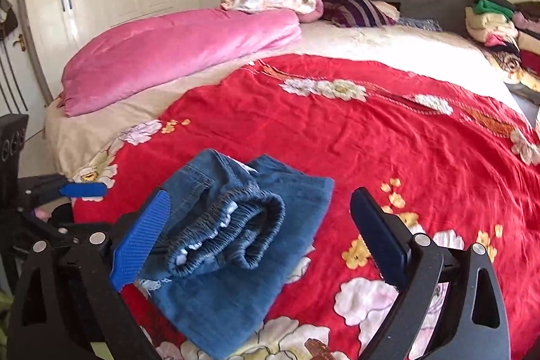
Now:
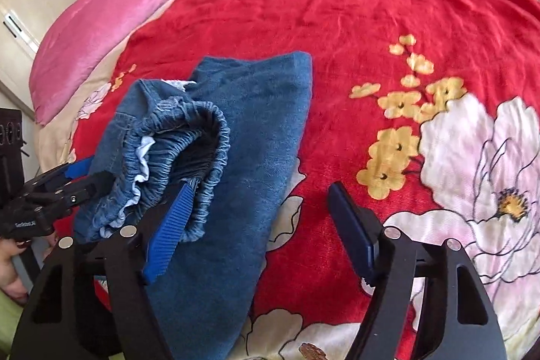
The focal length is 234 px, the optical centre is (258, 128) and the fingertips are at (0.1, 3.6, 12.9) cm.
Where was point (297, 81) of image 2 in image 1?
[323, 196]
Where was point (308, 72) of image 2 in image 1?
[330, 191]
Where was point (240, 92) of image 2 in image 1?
[289, 191]
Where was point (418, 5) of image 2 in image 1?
[413, 156]
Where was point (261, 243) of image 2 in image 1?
[284, 277]
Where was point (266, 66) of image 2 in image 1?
[308, 181]
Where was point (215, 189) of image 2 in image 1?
[270, 243]
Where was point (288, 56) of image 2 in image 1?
[322, 179]
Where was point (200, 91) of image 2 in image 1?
[260, 180]
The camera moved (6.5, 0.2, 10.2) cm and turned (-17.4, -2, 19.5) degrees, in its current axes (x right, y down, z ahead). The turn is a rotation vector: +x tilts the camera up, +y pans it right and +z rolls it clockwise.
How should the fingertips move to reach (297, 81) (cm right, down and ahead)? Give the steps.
Match in image 1: (323, 196)
Lens distortion: too large to triangulate
Depth ≈ 14.8 cm
Right of the camera = (x - centre x) · depth / focal length = (297 - 258) · 14.8 / 234 = 2.5 cm
Down from the camera = (y - centre y) · depth / focal length = (81 - 128) · 14.8 / 234 = -3.0 cm
Offset = (right, down, depth) - fingertips = (2.5, -3.0, 14.8) - (0.1, 3.6, 12.9) = (2.4, -6.6, 1.9) cm
If I closed now, would that point be between the fingertips? no
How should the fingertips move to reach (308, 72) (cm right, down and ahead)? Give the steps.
Match in image 1: (330, 191)
Lens distortion: too large to triangulate
Depth ≈ 15.3 cm
Right of the camera ≈ 3.4 cm
Down from the camera ≈ -3.8 cm
Offset = (right, down, depth) - fingertips = (3.4, -3.8, 15.3) - (0.1, 3.6, 12.9) = (3.3, -7.4, 2.4) cm
If I closed now, would that point be between the fingertips? no
